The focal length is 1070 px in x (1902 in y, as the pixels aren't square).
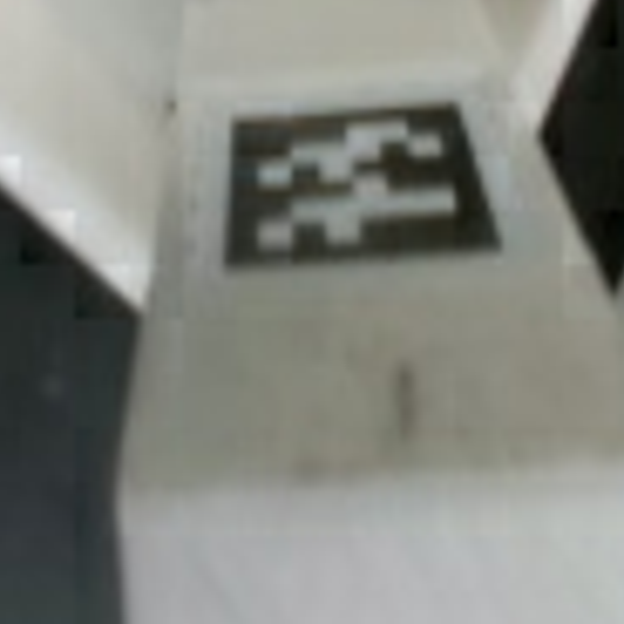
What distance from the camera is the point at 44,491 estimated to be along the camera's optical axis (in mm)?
157

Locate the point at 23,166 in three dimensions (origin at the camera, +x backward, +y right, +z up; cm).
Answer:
(-11.5, -3.1, 0.9)

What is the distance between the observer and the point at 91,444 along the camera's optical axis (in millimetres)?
156

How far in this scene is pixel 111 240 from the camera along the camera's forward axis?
0.389ft

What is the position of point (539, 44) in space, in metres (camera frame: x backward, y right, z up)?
(-0.118, 0.025, 0.017)

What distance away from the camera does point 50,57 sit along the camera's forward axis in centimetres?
13.3

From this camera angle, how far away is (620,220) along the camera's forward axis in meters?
0.16

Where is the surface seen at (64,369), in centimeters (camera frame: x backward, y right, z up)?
(-15.3, -3.5, -0.5)

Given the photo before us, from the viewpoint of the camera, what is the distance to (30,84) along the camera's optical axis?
4.91 inches

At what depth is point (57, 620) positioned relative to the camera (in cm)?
16.2

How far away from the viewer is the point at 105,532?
159 mm

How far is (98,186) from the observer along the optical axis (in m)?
0.12
